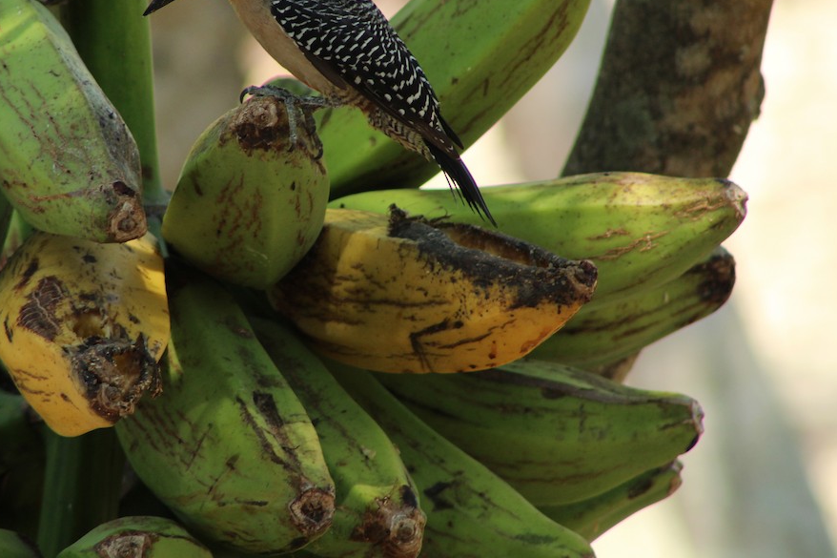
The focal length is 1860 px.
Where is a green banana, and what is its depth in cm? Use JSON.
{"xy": [598, 219], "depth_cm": 62.7}
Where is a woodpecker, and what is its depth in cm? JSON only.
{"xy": [321, 36], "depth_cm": 78.5}
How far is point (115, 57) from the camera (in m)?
0.648
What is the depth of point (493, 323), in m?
0.570
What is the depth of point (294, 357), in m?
0.602
